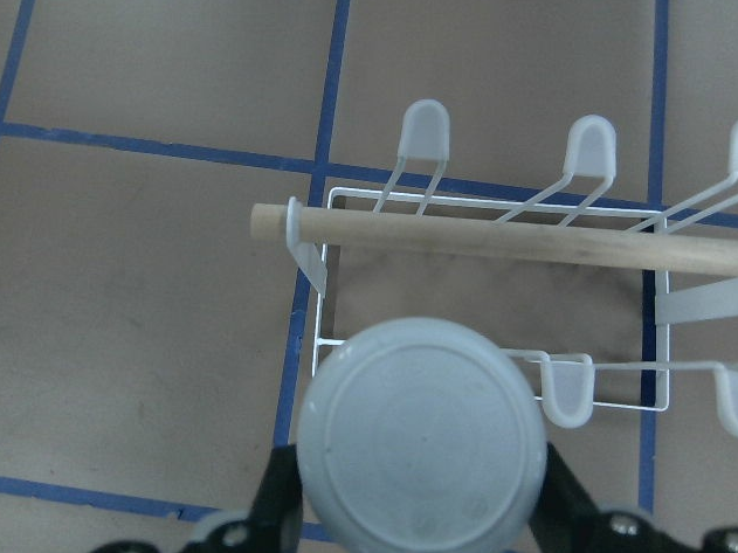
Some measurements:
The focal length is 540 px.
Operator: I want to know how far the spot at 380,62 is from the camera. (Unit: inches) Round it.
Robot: approximately 16 inches
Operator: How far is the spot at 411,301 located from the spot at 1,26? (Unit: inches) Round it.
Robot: approximately 14 inches
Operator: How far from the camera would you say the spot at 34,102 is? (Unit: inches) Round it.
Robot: approximately 15 inches
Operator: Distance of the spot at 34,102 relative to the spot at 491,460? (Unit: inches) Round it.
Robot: approximately 16 inches
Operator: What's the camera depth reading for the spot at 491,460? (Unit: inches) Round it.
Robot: approximately 5 inches
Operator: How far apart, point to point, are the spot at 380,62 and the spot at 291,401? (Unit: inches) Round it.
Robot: approximately 10 inches
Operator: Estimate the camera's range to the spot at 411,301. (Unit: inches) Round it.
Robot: approximately 14 inches
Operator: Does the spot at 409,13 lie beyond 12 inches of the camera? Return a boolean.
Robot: true
